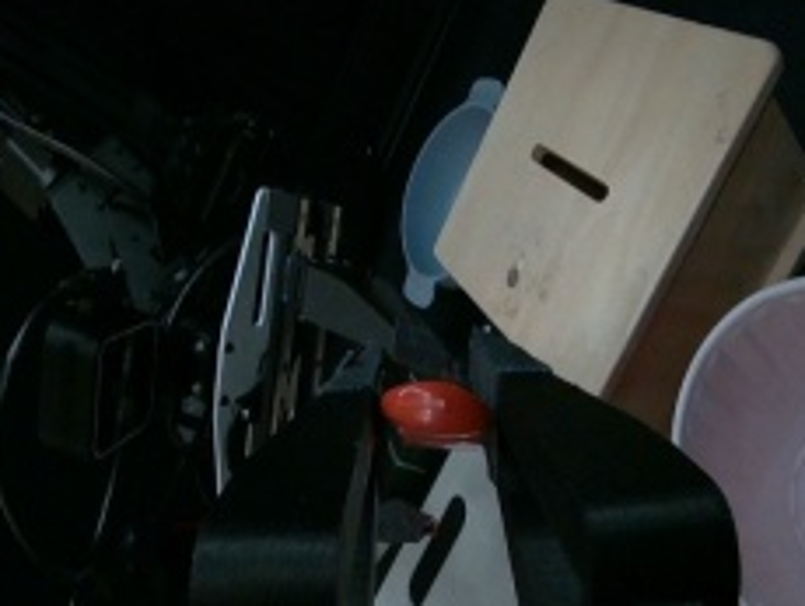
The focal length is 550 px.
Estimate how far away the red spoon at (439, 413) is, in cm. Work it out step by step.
True size ≈ 2.1 cm
Opposite edges: (383, 413), (488, 413)
Size in pixels = 488 − 383 = 105 px
Depth = focal length × true size / size in pixels = 550 × 2.1 / 105 = 11.0 cm
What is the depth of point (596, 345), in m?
0.280
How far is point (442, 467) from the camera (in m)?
0.477
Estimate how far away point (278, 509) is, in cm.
7.7
